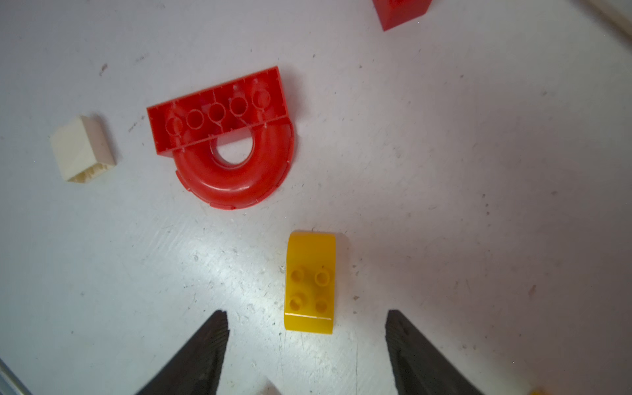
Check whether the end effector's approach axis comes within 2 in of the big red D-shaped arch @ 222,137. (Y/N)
N
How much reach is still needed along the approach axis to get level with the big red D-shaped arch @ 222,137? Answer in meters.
0.093
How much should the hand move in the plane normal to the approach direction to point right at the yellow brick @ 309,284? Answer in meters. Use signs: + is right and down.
0.002, 0.023
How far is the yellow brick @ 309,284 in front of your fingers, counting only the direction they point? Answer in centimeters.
4.2
